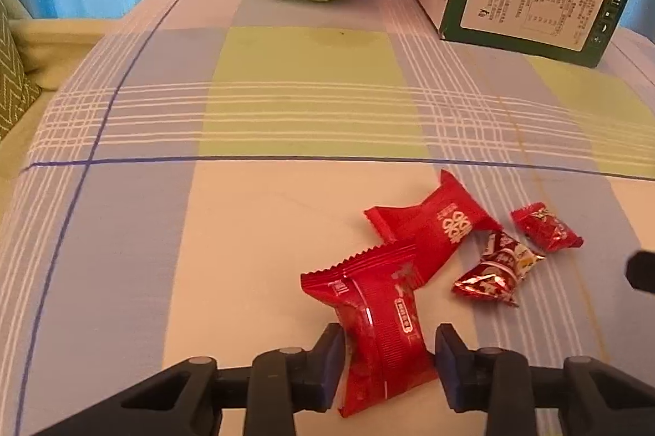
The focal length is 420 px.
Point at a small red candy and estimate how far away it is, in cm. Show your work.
Pixel: (546, 227)
Opposite edges: (520, 207), (566, 249)
Size in the image = √((566 − 520)² + (249 − 207)²) = 62 px
Real size ≈ 3.6 cm
Distance = focal length × real size ÷ size in the image = 420 × 3.6 ÷ 62 = 24.4 cm
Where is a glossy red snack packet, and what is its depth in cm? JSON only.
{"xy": [382, 326], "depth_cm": 14.5}
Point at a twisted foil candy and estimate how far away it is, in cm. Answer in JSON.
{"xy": [498, 272], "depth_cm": 20.0}
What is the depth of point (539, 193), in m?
0.263
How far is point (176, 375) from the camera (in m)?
0.083
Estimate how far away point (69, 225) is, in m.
0.181
